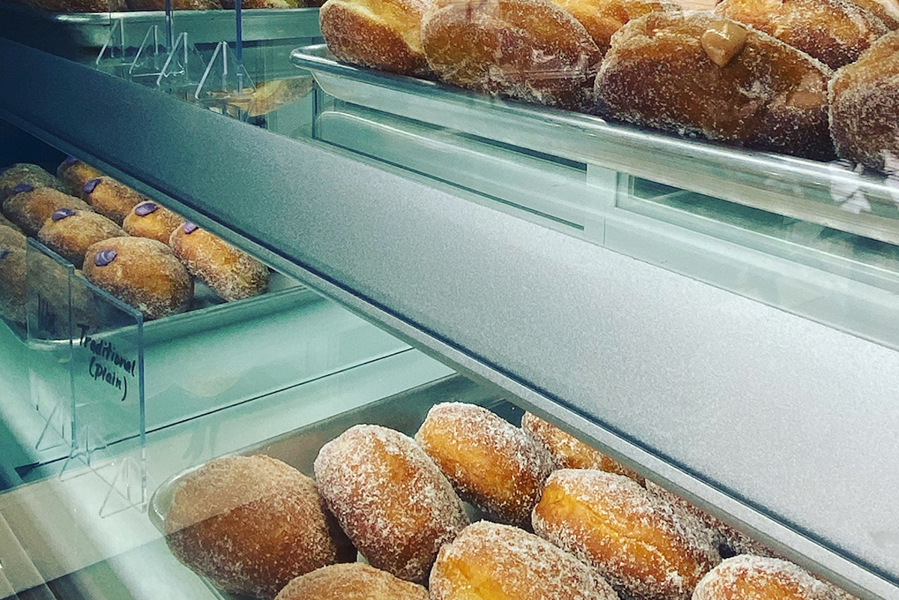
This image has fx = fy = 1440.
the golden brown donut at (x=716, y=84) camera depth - 60.3 centimeters
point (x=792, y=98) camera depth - 58.9 centimeters
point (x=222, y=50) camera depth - 89.7 centimeters
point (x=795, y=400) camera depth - 55.3 centimeters
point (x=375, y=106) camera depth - 77.2 centimeters
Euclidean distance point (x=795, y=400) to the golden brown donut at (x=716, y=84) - 14.0 centimeters
